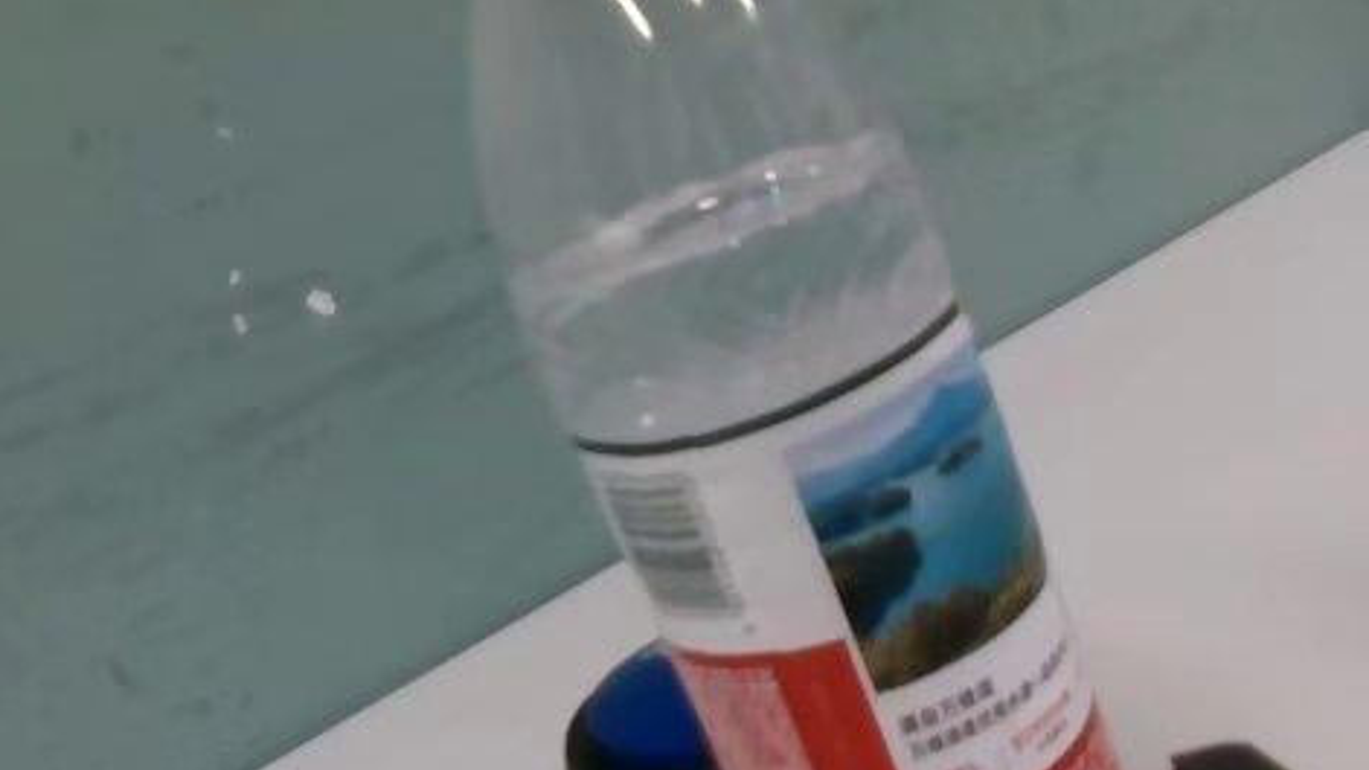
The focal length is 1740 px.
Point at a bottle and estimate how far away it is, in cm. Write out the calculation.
Pixel: (745, 329)
Endpoints: (597, 495), (979, 363)
Apparent size = √((979 − 597)² + (495 − 363)²) = 404 px
True size ≈ 6.0 cm
Distance from the camera = focal length × true size ÷ apparent size = 1740 × 6.0 ÷ 404 = 25.8 cm
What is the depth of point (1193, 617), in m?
0.412
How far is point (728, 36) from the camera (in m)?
0.248
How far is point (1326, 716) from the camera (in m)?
0.355
